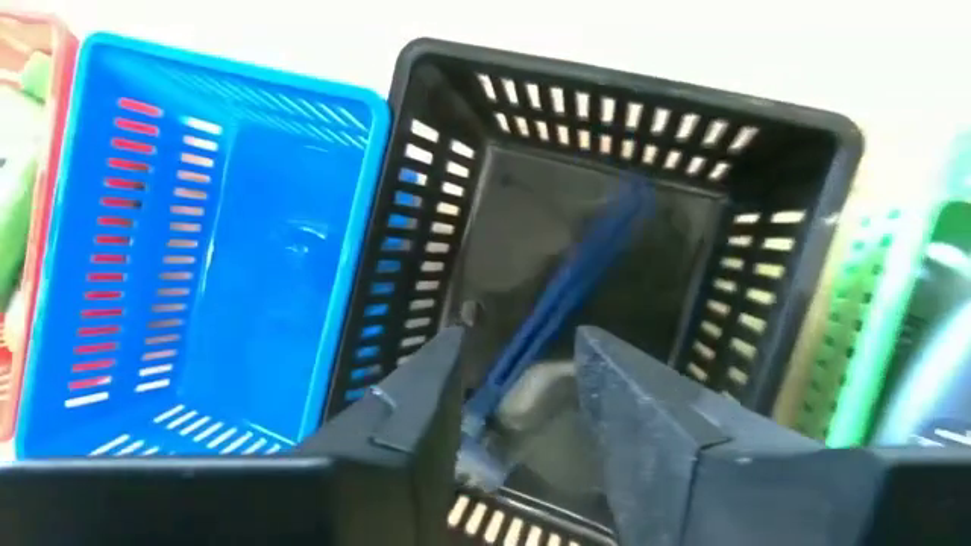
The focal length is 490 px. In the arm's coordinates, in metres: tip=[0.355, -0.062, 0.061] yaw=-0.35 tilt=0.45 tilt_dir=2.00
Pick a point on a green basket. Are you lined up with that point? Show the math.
Green basket: at (868, 335)
Going straight down, the gripper lands at: (577, 318)
Error right in the image ≈ 0.069 m
Error up in the image ≈ 0.006 m, ignoring height (the point only appears below the landing spot because of the viewpoint)
Image right, in the arm's axes = (cos(yaw), sin(yaw)) = (cos(-0.35), sin(-0.35)) = (0.939, -0.343)
Image up, in the arm's axes = (-sin(yaw), cos(yaw)) = (0.343, 0.939)
Move = error right * image right + error up * image up = 0.069 * (0.939, -0.343) + 0.006 * (0.343, 0.939) = (0.067, -0.018) m
New position = tip + move = (0.355, -0.062) + (0.067, -0.018) = (0.422, -0.080) m
Distance to move = sqrt(0.067^2 + (-0.018)^2) = 0.069 m
Lined up (within 0.02 m)? 0.069 >= 0.02, so no
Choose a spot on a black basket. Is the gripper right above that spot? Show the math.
Black basket: at (534, 120)
Going straight down, the gripper lands at: (577, 318)
Error right in the image ≈ -0.011 m
Error up in the image ≈ 0.065 m
Image right, in the arm's axes = (cos(yaw), sin(yaw)) = (cos(-0.35), sin(-0.35)) = (0.939, -0.343)
Image up, in the arm's axes = (-sin(yaw), cos(yaw)) = (0.343, 0.939)
Move = error right * image right + error up * image up = -0.011 * (0.939, -0.343) + 0.065 * (0.343, 0.939) = (0.012, 0.065) m
New position = tip + move = (0.355, -0.062) + (0.012, 0.065) = (0.367, 0.003) m
Distance to move = sqrt(0.012^2 + 0.065^2) = 0.066 m
Lined up (within 0.02 m)? 0.066 >= 0.02, so no
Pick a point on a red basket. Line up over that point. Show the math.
Red basket: at (62, 50)
Going straight down, the gripper lands at: (577, 318)
Error right in the image ≈ -0.188 m
Error up in the image ≈ 0.100 m
Image right, in the arm's axes = (cos(yaw), sin(yaw)) = (cos(-0.35), sin(-0.35)) = (0.939, -0.343)
Image up, in the arm's axes = (-sin(yaw), cos(yaw)) = (0.343, 0.939)
Move = error right * image right + error up * image up = -0.188 * (0.939, -0.343) + 0.100 * (0.343, 0.939) = (-0.142, 0.158) m
New position = tip + move = (0.355, -0.062) + (-0.142, 0.158) = (0.213, 0.096) m
Distance to move = sqrt((-0.142)^2 + 0.158^2) = 0.212 m
Lined up already (within 0.02 m)? 0.212 >= 0.02, so no
